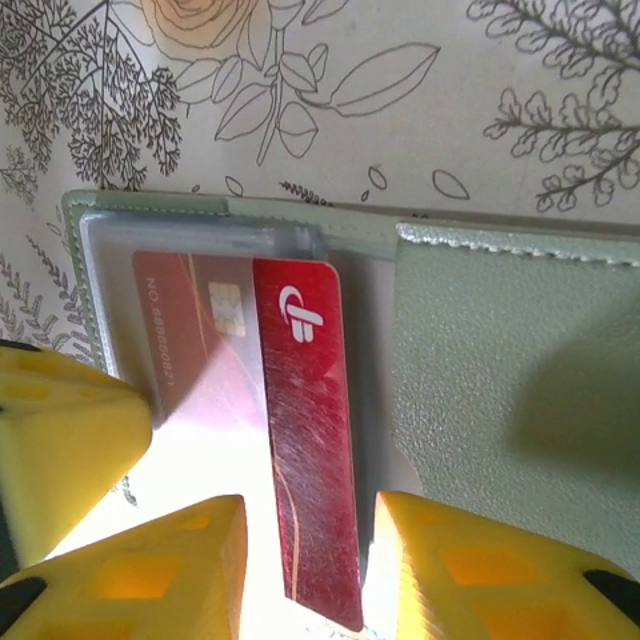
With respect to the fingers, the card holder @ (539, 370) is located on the right.
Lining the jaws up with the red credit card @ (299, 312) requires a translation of 0.2 cm left and 3.2 cm up.
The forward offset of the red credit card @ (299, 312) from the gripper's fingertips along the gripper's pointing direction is 1.9 cm.
